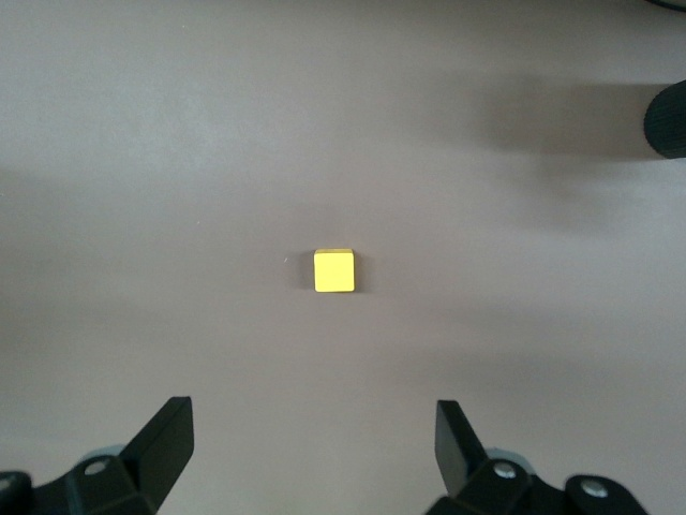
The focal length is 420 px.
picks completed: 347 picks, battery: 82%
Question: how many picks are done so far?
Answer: 347 picks are completed.

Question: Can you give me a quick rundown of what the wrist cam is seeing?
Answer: The camera looks at a plain greyish surface with a small yellow block near the middle. Two black gripper fingers come in from the bottom corners, and a dark rounded object is cut off at the right edge. Soft shadows fall across the surface.

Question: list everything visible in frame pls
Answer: A yellow block, two black gripper fingers, a dark rounded object at the right edge, a bit of another dark-edged item in the top right corner, and a plain grey surface.

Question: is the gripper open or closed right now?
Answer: It's open, with the two fingers spread well apart.

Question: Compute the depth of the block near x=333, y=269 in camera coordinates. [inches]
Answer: approx. 20.8 inches

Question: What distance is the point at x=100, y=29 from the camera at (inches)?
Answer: approx. 21.1 inches

